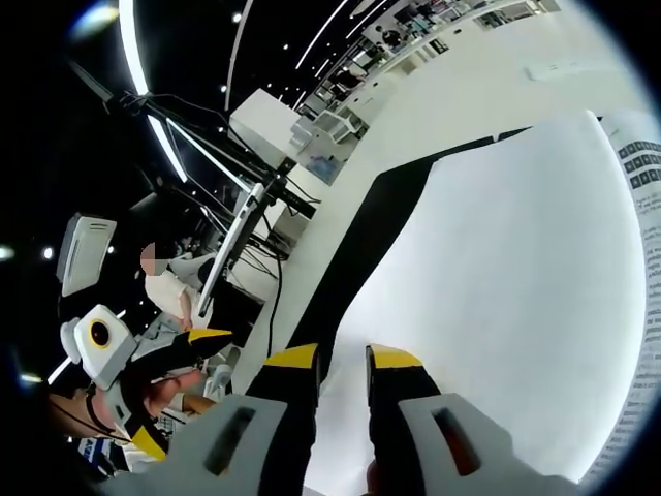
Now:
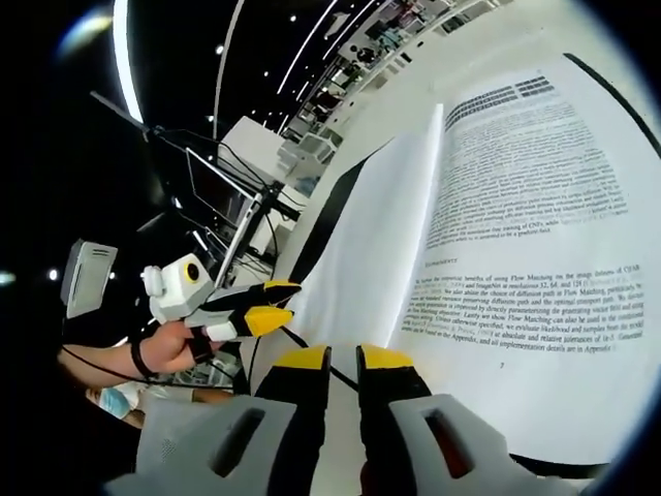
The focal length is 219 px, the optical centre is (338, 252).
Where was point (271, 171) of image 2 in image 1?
[283, 147]
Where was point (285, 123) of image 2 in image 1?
[301, 99]
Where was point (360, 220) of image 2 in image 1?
[453, 322]
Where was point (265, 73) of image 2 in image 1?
[285, 47]
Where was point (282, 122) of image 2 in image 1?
[298, 98]
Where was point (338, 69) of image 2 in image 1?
[360, 50]
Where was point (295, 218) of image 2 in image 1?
[309, 214]
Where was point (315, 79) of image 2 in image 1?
[336, 57]
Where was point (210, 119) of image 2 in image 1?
[222, 89]
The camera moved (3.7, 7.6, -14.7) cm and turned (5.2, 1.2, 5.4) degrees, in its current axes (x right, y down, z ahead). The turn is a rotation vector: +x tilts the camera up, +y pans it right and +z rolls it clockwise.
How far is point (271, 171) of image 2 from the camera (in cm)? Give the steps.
Same point in image 1: (283, 147)
Lens distortion: too large to triangulate
Depth by eye ≈ 402.0 cm
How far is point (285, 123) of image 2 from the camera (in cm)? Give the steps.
Same point in image 1: (301, 99)
Lens distortion: too large to triangulate
Depth by eye ≈ 461.2 cm
